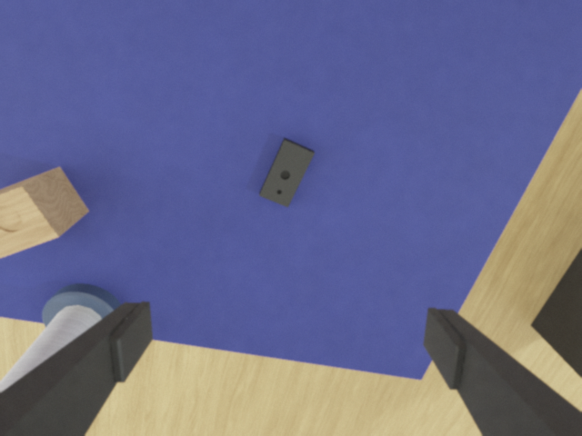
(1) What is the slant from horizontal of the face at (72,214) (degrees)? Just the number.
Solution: 90
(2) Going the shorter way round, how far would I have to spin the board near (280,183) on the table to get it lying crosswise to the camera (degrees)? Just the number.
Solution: 65
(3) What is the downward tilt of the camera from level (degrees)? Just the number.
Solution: 65
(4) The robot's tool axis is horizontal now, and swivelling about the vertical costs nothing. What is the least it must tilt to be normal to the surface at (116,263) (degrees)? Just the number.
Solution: 90
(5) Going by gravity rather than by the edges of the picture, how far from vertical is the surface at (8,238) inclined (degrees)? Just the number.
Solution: 90
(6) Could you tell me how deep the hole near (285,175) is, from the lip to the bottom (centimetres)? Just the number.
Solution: 0.6
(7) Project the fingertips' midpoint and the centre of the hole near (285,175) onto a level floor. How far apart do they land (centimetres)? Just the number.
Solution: 5.0
